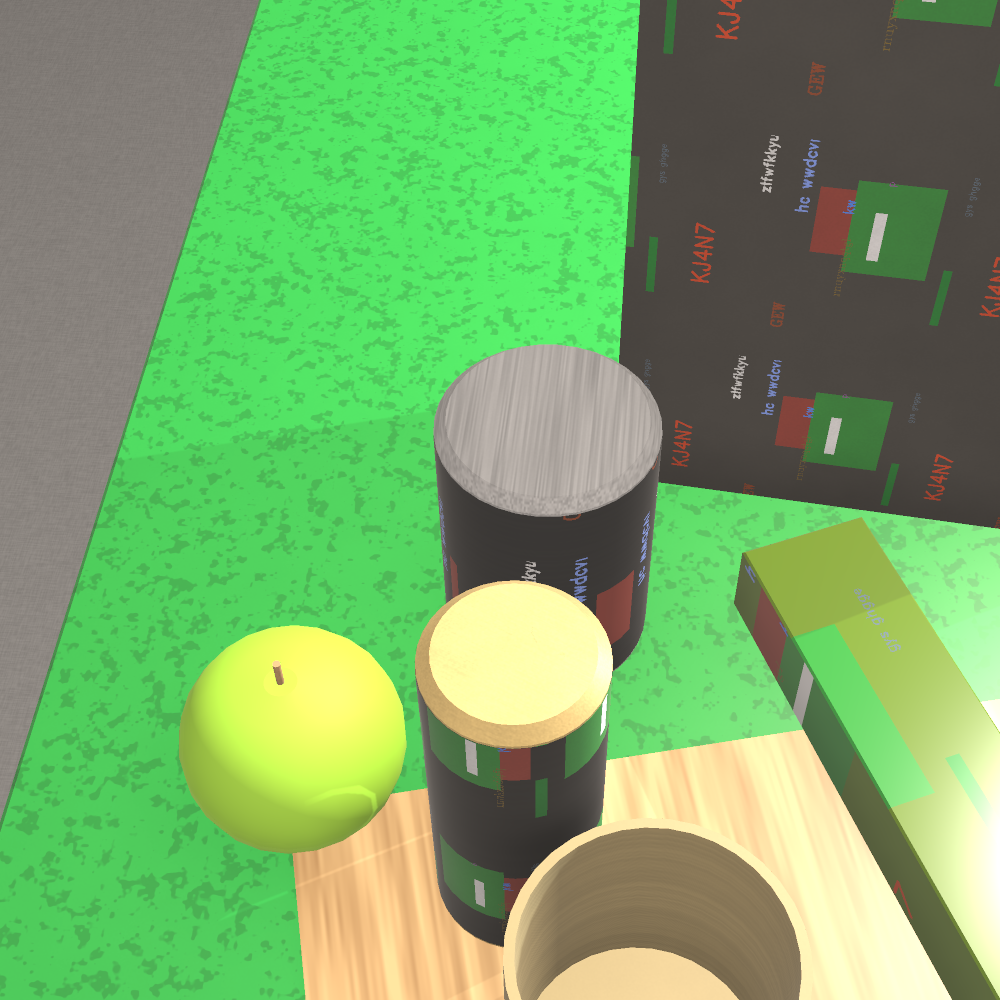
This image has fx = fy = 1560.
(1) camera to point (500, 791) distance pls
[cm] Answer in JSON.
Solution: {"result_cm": 42.1}
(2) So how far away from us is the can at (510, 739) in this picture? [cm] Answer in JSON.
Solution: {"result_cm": 40.2}
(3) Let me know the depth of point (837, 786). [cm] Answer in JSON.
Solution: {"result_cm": 53.5}
